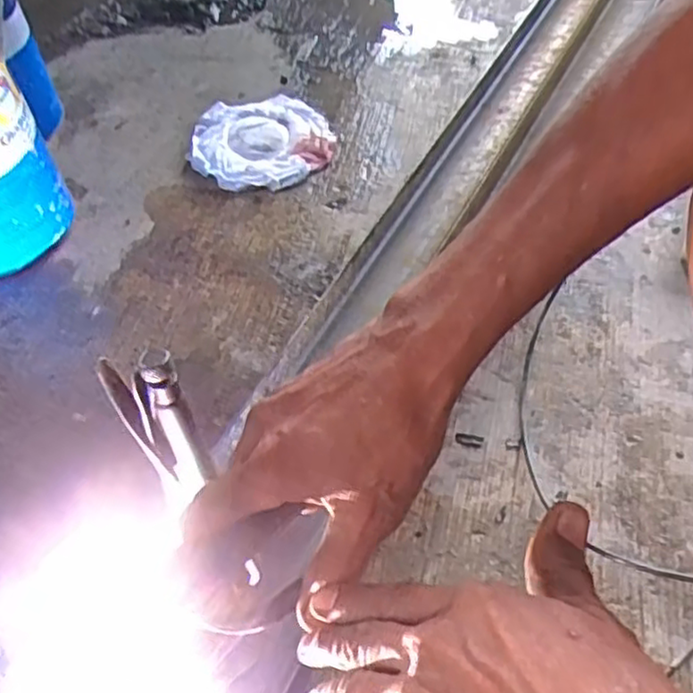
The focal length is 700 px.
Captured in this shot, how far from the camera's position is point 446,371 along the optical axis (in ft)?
1.014

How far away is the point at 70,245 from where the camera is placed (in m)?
0.784

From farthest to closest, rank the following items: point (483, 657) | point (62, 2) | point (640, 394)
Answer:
1. point (62, 2)
2. point (640, 394)
3. point (483, 657)

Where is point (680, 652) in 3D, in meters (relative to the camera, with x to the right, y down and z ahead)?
(0.239, 0.219, 0.504)

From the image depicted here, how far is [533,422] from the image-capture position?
624 millimetres

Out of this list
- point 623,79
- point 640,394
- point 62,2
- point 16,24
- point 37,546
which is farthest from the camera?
point 62,2

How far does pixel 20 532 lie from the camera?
0.582 metres

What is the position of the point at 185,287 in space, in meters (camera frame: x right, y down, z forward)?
(-0.170, -0.063, 0.744)

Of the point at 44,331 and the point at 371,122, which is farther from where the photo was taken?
the point at 371,122

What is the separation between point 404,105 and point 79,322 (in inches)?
19.76

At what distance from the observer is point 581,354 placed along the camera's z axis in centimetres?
66.8

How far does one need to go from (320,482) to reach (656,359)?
1.506 feet

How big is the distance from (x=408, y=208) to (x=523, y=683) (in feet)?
2.074

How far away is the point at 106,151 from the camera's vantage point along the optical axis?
89.5 cm

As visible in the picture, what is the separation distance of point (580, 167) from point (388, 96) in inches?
27.78

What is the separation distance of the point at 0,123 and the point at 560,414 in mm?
585

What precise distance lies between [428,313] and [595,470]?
353 millimetres

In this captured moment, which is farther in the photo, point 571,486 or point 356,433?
point 571,486

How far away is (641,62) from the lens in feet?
0.929

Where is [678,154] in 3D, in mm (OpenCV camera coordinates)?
(131, -76, 278)

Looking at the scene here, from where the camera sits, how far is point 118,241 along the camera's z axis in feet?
2.588

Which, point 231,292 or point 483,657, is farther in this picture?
point 231,292

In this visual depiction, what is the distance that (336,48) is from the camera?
1010mm
